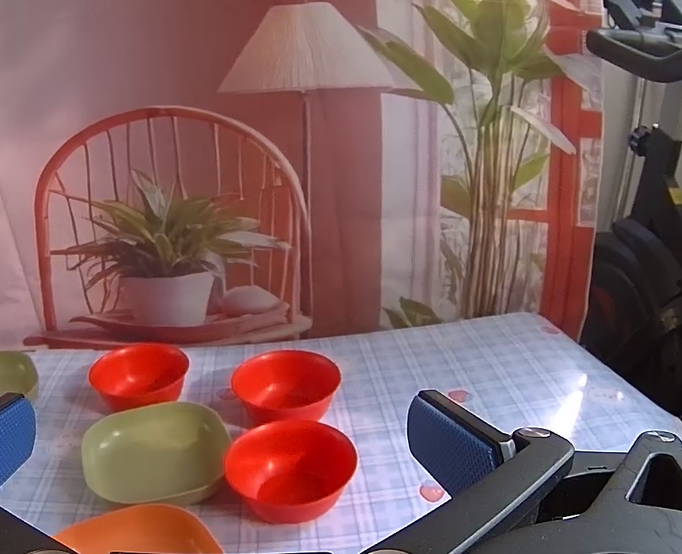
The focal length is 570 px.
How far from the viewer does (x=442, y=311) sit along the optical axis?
0.971 meters

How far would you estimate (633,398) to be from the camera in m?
0.648

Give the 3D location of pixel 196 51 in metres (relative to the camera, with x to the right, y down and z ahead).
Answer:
(-0.189, -0.309, 0.731)

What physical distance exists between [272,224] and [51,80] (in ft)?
1.275

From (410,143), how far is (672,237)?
49.1cm

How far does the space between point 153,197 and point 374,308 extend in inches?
15.50

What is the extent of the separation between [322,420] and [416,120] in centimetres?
45.4

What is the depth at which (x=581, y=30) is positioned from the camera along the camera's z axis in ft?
2.664

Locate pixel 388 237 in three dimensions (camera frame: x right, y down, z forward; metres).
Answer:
(0.074, -0.061, 0.900)

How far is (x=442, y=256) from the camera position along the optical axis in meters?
0.928

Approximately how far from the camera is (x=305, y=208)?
85.7 centimetres

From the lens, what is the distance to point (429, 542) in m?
0.065

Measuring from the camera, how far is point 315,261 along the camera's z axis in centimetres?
89.7

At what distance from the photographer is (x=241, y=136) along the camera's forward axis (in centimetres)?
79.3

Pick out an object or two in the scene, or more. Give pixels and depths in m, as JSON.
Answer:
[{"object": "exercise bike", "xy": [665, 184], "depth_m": 0.877}, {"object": "orange plate", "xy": [136, 531], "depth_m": 0.432}]

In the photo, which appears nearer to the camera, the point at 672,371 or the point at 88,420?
the point at 88,420

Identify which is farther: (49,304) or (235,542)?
(49,304)

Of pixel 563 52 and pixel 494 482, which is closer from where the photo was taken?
pixel 494 482
